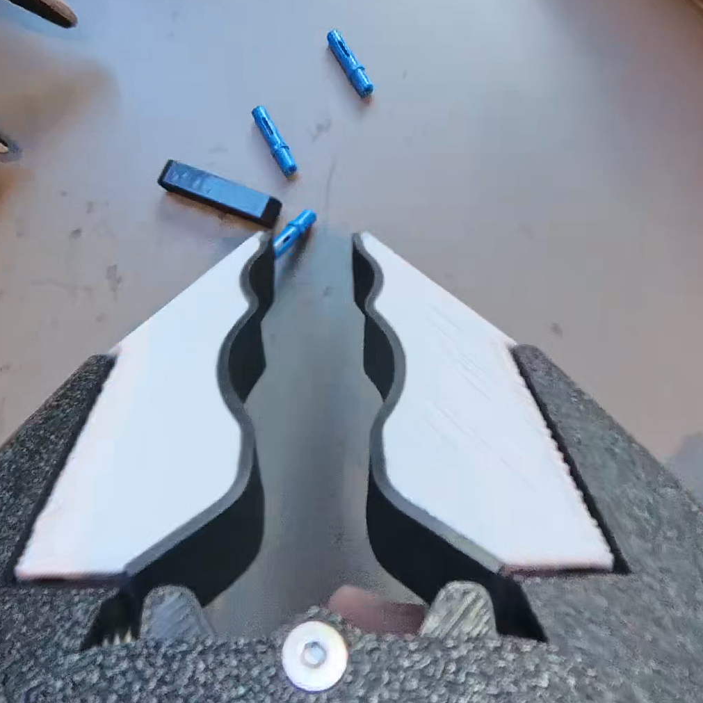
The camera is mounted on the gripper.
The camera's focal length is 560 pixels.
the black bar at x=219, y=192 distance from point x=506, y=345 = 4 inches
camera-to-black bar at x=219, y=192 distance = 6 inches
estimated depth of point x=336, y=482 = 6 inches
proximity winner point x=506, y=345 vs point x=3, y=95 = Point x=506, y=345
